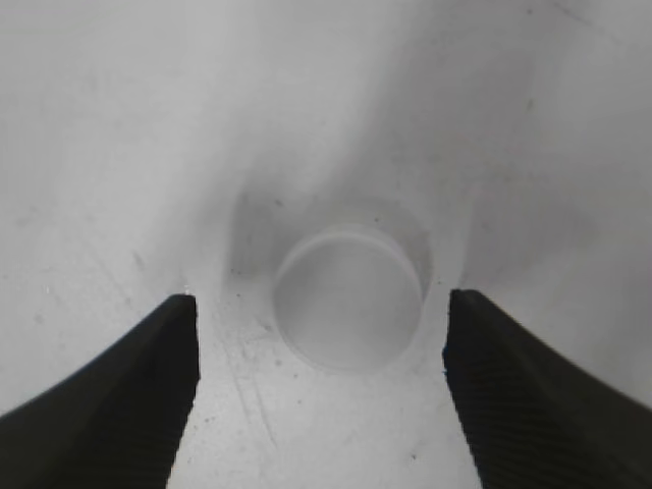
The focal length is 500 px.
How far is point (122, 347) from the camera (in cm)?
9.2
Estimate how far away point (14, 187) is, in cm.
13.9
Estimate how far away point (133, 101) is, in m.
0.131
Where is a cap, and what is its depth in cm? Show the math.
Position in the image: (349, 300)
Endpoints: (273, 298), (422, 298)
Size in pixels = 422 − 273 = 149 px
Physical size ≈ 4.1 cm
Depth = focal length × physical size ÷ size in pixels = 500 × 4.1 ÷ 149 = 13.8 cm
